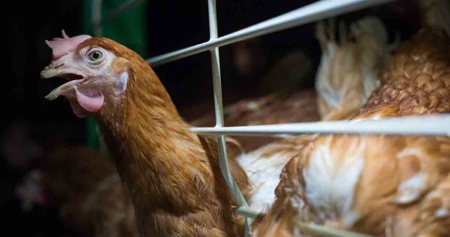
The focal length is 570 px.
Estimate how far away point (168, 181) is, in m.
0.418
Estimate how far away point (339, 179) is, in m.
0.335
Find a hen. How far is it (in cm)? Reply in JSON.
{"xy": [156, 142], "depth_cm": 42.1}
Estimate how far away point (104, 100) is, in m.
0.419
